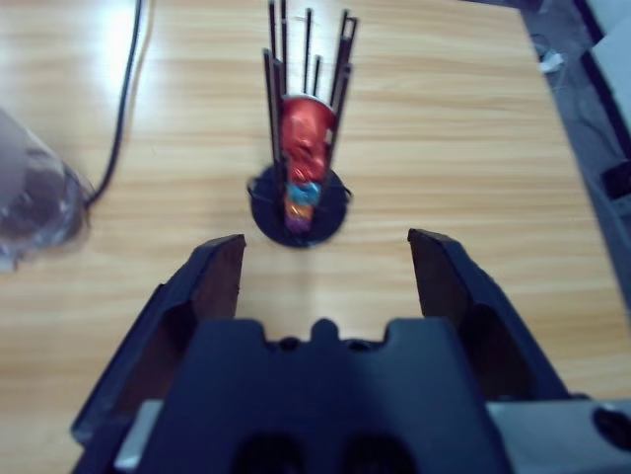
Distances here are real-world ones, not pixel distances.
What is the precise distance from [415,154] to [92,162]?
37.7cm

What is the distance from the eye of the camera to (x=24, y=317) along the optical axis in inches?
10.52

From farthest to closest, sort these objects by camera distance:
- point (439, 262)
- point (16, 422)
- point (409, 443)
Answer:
point (16, 422)
point (439, 262)
point (409, 443)

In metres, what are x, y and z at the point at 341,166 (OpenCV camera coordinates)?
(0.022, -0.103, 0.357)

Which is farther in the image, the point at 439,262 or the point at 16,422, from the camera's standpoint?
the point at 16,422

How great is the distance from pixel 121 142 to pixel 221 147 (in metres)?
0.108

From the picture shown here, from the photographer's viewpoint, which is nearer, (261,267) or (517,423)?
(517,423)

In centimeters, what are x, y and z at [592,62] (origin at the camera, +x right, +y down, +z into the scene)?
(143.2, -100.3, 149.4)

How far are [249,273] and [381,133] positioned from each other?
24.1 cm

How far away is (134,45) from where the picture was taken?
0.355m

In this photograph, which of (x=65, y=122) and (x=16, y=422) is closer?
(x=16, y=422)

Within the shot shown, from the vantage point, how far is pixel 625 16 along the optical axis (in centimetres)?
133.7

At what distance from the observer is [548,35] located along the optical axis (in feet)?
5.121

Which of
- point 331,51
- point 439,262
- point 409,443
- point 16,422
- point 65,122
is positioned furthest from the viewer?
point 331,51

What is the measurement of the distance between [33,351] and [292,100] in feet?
1.052

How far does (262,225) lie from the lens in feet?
1.043

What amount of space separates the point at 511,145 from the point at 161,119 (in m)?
0.453

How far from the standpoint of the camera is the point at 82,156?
31.6 cm

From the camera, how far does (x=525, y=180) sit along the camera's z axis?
390mm

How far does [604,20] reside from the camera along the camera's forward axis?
145.9 cm

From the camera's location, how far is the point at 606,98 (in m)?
1.450

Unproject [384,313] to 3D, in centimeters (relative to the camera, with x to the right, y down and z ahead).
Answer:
(6.5, 6.7, 31.5)

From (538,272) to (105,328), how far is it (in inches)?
18.76
